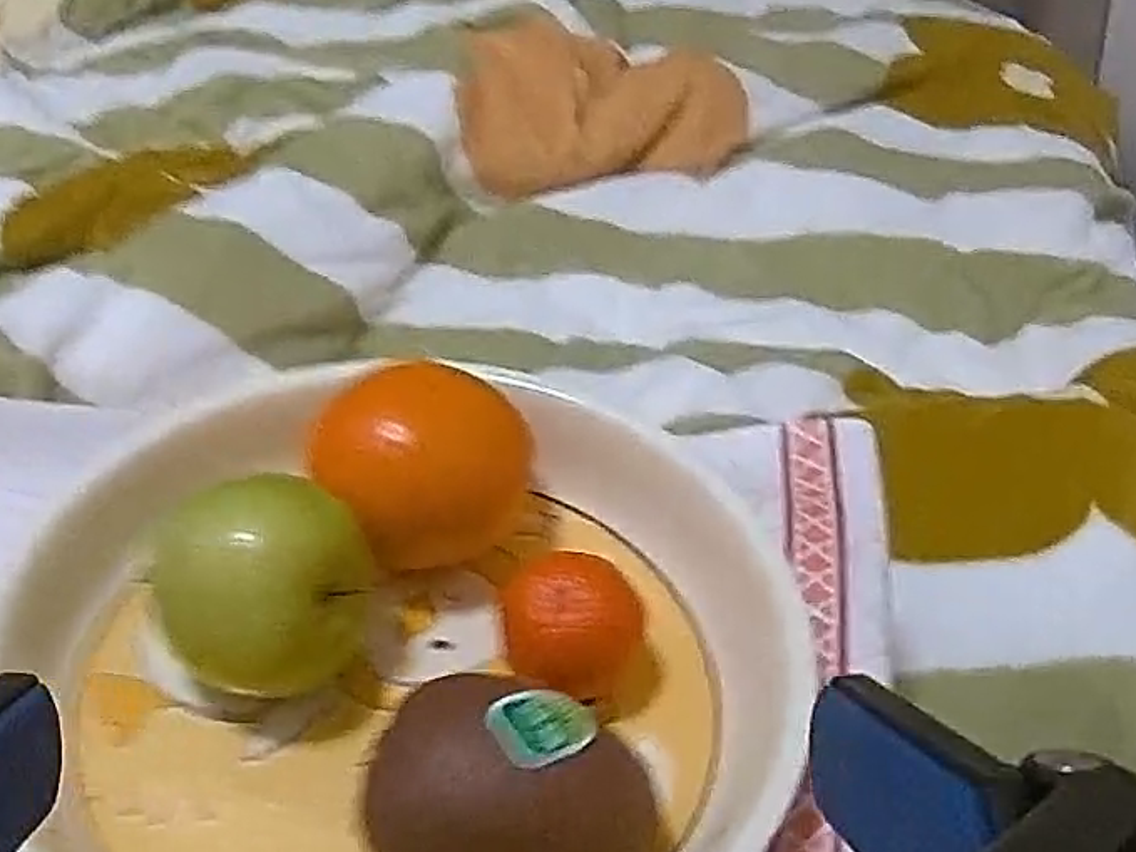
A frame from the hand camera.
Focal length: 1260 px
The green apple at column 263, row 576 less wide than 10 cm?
yes

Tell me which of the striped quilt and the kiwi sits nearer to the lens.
kiwi

